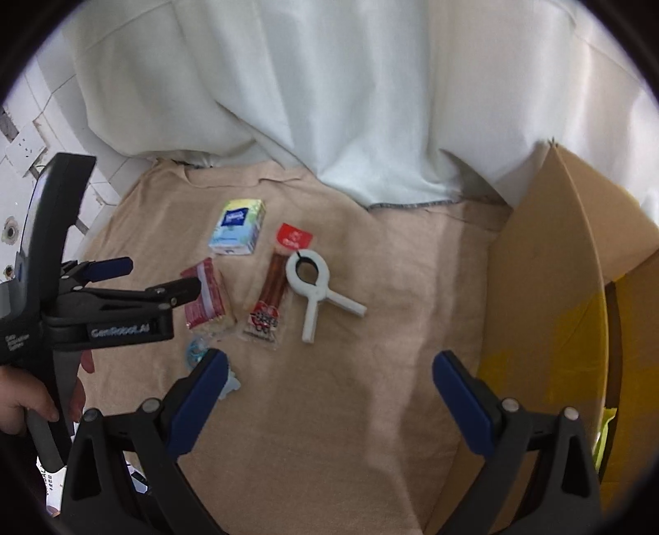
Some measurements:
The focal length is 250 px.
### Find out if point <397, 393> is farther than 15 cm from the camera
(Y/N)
Y

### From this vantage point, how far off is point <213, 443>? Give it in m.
It's 0.187 m away.

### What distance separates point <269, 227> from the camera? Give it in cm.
Approximately 29.4 cm.

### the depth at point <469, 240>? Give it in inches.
Its depth is about 10.4 in.

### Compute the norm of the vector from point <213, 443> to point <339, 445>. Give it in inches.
I get 4.8 in.

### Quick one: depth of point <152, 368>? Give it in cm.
Looks like 22.4 cm.

